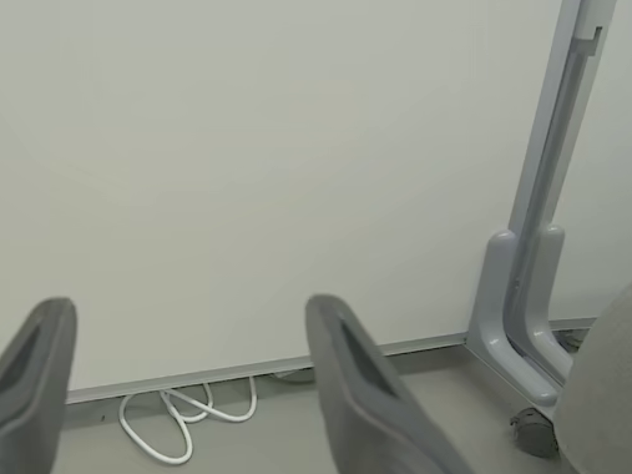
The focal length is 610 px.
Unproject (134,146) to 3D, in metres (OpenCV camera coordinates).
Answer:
(-0.195, -0.098, 0.641)

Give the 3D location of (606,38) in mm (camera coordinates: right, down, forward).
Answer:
(347, -240, 814)

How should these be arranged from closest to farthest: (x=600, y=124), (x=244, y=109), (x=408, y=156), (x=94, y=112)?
(x=94, y=112) < (x=244, y=109) < (x=408, y=156) < (x=600, y=124)

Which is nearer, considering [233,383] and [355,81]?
[355,81]

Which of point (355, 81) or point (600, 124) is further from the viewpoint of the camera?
point (600, 124)

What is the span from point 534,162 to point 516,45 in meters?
0.161

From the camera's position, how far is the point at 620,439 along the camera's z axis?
23.77 inches

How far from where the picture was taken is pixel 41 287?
0.663 m

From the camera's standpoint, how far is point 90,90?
601 mm

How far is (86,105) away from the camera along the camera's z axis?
0.605 m

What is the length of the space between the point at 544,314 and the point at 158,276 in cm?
58.4

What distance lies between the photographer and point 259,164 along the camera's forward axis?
2.319 ft

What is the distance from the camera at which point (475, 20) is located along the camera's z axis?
2.417 ft

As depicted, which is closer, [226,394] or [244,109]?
[244,109]

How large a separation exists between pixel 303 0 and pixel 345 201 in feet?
0.786

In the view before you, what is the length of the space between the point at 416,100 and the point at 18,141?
451 millimetres

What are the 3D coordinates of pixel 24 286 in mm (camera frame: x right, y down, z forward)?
(-332, 55, 655)

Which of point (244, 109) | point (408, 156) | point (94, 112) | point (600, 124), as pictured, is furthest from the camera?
point (600, 124)

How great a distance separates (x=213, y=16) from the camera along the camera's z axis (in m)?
0.622

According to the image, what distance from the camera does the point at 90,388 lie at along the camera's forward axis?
0.740 m

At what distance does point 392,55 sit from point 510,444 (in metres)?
0.526

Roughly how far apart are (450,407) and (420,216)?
28.6 cm

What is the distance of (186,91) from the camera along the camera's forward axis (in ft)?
2.102
